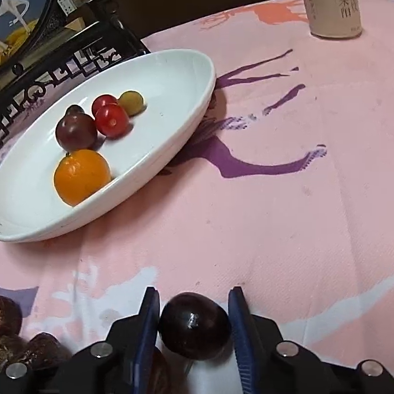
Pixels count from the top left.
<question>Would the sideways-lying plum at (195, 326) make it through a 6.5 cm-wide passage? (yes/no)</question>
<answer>Yes.</answer>
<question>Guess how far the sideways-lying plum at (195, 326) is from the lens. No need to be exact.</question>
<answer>10 cm.</answer>
